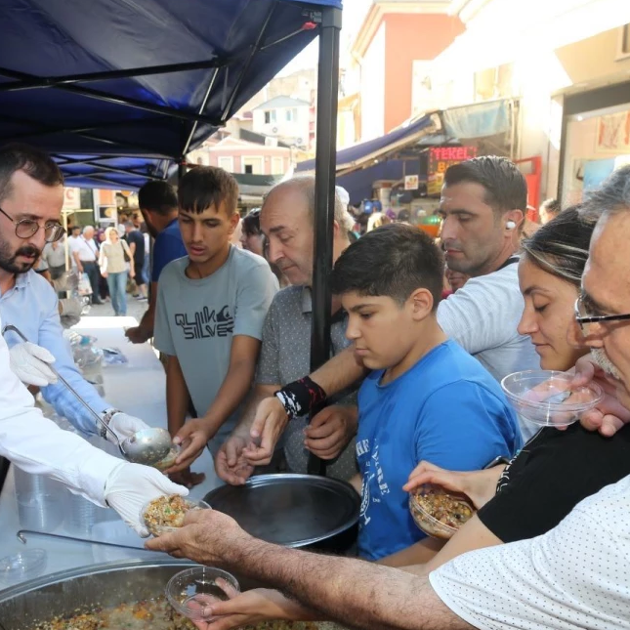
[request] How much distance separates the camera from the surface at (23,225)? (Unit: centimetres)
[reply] approximately 169.1 cm
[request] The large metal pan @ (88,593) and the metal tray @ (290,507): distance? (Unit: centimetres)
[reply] approximately 41.1 cm
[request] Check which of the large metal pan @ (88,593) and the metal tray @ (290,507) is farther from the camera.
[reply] the metal tray
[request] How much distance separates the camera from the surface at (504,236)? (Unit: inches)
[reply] approximately 70.4 in
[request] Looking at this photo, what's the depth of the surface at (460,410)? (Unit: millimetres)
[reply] approximately 1101 mm
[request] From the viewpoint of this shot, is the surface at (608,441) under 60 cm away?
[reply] no
